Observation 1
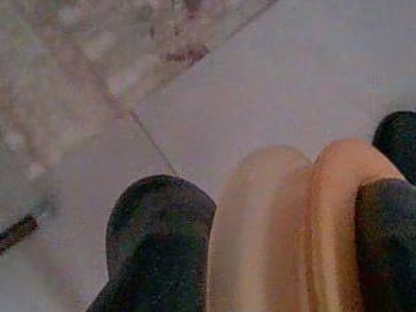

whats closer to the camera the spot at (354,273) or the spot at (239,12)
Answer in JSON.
{"result": "spot at (354,273)"}
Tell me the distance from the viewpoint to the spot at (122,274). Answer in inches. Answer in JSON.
{"result_in": 3}
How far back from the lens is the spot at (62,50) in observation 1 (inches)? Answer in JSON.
{"result_in": 27}
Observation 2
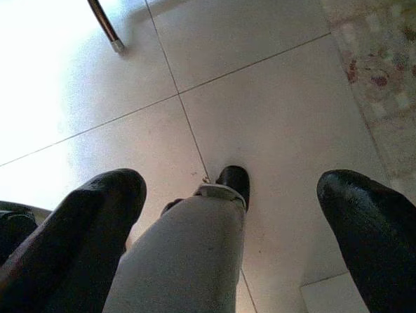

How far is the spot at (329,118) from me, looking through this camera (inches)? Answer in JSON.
{"result_in": 23}
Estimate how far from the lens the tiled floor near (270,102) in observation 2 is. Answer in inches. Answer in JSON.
{"result_in": 24}
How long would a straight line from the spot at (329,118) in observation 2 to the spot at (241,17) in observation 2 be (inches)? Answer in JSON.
{"result_in": 11}
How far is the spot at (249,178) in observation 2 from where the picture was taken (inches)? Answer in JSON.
{"result_in": 24}
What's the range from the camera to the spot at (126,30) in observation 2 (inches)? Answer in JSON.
{"result_in": 25}
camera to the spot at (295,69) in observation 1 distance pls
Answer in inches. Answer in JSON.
{"result_in": 25}
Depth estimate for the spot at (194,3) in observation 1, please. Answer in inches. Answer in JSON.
{"result_in": 25}
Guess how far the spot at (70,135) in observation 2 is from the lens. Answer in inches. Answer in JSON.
{"result_in": 27}
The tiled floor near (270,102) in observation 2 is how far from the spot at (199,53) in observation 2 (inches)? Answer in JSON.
{"result_in": 8}
